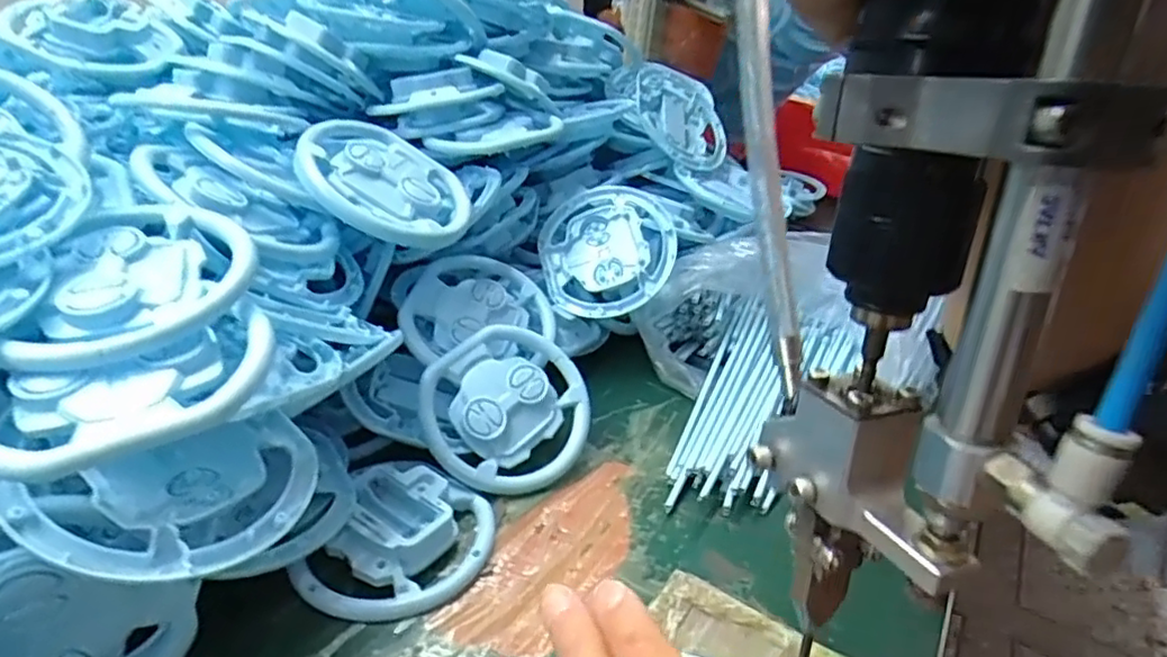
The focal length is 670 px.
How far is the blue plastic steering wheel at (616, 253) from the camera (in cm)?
51.0
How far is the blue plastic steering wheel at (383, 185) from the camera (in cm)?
40.5
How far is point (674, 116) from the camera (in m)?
0.604
